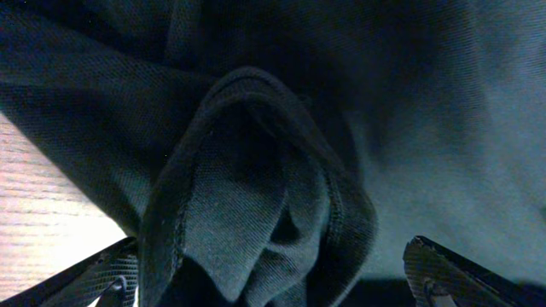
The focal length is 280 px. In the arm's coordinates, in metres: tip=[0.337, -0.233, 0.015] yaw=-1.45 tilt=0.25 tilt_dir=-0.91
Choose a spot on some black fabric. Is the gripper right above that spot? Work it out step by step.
Black fabric: pixel (386, 105)
Going straight down, the gripper lands at: (268, 238)
Error right in the picture: about 0.053 m
Error up in the picture: about 0.045 m
Picture right, in the arm's axes = (cos(yaw), sin(yaw)) = (cos(-1.45), sin(-1.45)) = (0.121, -0.993)
Picture up, in the arm's axes = (-sin(yaw), cos(yaw)) = (0.993, 0.121)
Move = error right * picture right + error up * picture up = 0.053 * (0.121, -0.993) + 0.045 * (0.993, 0.121) = (0.051, -0.047) m
Target = tip + move = (0.337, -0.233) + (0.051, -0.047) = (0.388, -0.280) m
Length of the move = sqrt(0.051^2 + (-0.047)^2) = 0.069 m
Lined up (within 0.02 m)? 0.069 >= 0.02, so no
